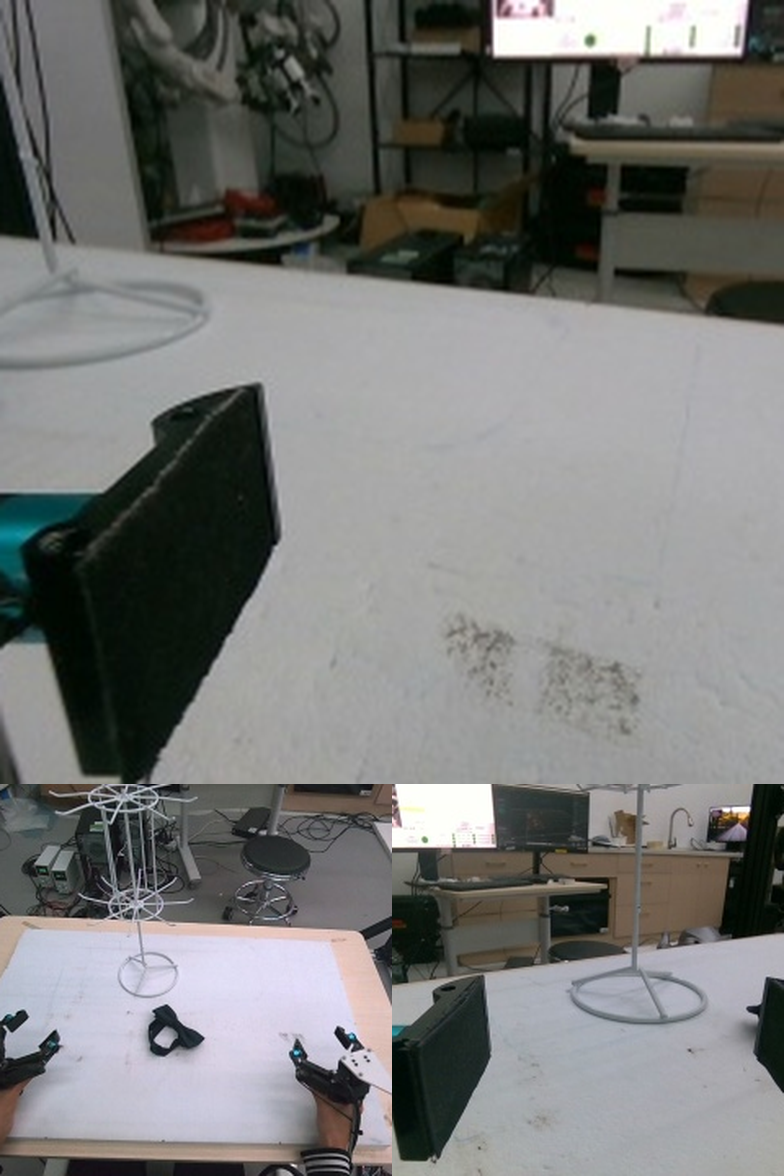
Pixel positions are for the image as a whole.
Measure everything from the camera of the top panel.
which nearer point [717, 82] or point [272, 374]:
Point [272, 374]
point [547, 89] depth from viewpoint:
10 ft
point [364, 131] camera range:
11 ft
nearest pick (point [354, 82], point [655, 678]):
Point [655, 678]
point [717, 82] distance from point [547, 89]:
3 ft
